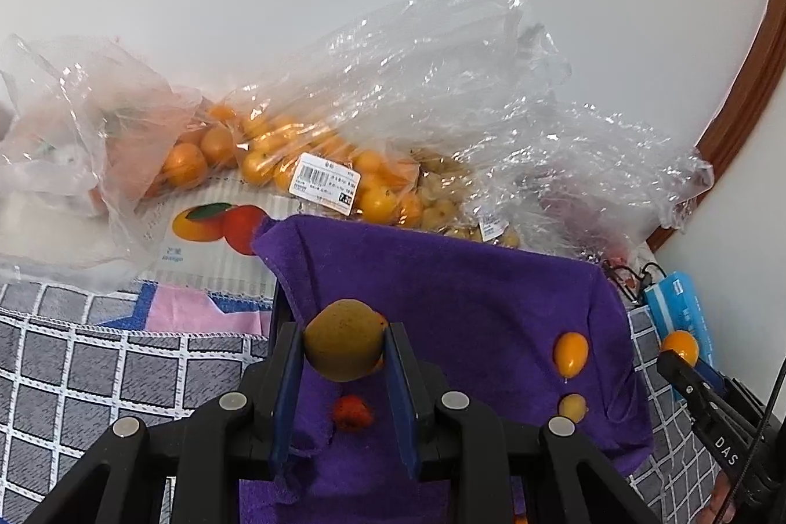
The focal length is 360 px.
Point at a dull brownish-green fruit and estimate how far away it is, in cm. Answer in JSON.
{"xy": [343, 343], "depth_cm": 10.9}
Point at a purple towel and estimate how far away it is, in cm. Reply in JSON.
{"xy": [485, 312], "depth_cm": 27.5}
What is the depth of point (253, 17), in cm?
27.0
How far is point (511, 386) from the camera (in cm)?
23.8
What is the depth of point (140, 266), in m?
0.23
